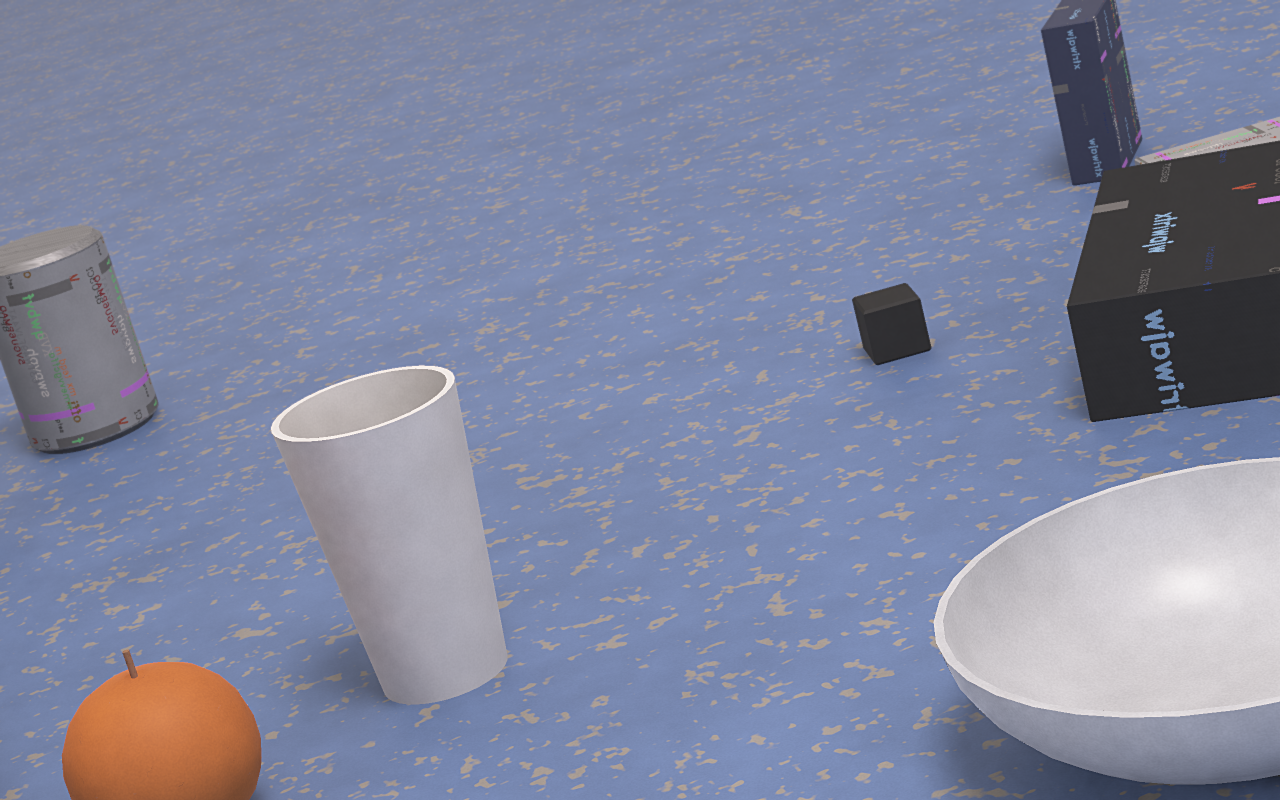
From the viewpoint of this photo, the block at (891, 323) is 118 cm away.
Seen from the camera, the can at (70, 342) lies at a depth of 136 cm.
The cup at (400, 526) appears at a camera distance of 92 cm.
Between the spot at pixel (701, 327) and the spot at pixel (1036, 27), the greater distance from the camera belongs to the spot at pixel (1036, 27).
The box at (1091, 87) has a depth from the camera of 136 cm.
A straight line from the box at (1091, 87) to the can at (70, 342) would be 57 cm long.
